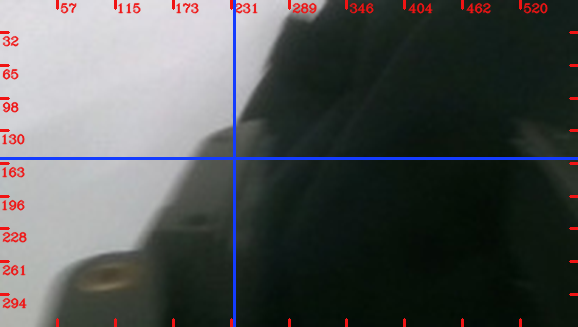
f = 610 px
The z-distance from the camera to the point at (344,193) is 11.4 centimeters.
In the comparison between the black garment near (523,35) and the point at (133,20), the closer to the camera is the black garment near (523,35).
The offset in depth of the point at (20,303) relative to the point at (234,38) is -3.6 centimeters.
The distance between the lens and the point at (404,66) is 11.7 centimeters.
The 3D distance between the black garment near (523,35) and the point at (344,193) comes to 4.6 centimeters.
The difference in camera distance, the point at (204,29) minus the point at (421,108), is 6.7 centimeters.
